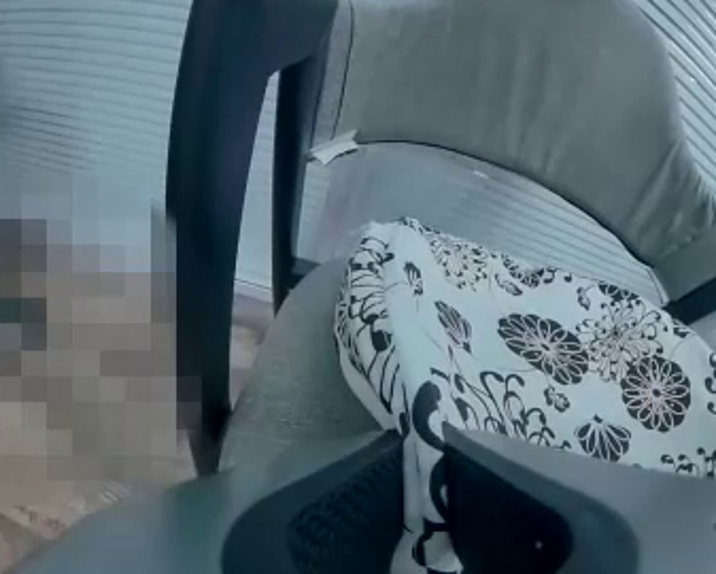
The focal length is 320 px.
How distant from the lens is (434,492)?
0.093 m

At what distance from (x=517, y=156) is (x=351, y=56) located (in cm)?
24.7

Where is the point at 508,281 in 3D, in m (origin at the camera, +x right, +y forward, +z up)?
(0.130, 0.257, 0.004)

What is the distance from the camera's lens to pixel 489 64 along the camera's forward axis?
0.854 feet

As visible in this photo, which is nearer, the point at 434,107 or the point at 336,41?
the point at 336,41

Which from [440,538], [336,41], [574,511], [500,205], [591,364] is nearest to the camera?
[574,511]

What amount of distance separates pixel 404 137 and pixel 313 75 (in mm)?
146

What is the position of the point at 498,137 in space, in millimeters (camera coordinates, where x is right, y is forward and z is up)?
(154, 315, 170)

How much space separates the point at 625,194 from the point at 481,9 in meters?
0.279

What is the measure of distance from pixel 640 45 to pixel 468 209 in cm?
36.8

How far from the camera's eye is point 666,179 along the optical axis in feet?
0.871

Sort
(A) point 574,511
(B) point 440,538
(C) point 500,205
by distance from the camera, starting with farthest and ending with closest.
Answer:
1. (C) point 500,205
2. (B) point 440,538
3. (A) point 574,511

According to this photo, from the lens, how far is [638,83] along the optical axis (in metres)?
0.244

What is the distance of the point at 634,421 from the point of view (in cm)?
18.4

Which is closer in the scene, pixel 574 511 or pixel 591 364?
pixel 574 511

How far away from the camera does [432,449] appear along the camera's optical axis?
0.096 meters

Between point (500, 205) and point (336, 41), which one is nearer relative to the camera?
point (336, 41)

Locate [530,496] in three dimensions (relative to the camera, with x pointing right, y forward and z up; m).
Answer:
(0.037, 0.058, -0.048)

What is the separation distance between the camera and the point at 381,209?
55.9 cm

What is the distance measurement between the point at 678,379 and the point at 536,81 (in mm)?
332

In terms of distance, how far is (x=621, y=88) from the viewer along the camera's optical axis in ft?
0.833

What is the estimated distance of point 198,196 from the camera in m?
0.104

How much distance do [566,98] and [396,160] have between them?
10.83 inches
